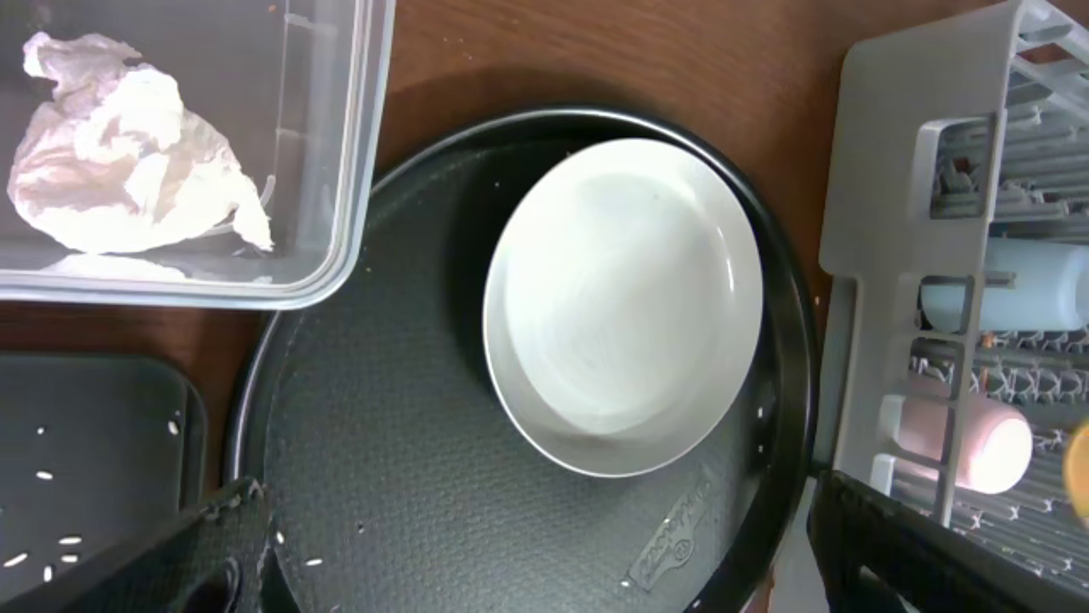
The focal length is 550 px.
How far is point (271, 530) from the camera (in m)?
0.25
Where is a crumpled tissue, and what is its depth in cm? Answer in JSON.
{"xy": [126, 145], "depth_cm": 16.7}
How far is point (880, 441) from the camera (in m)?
0.36
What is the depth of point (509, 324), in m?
0.30
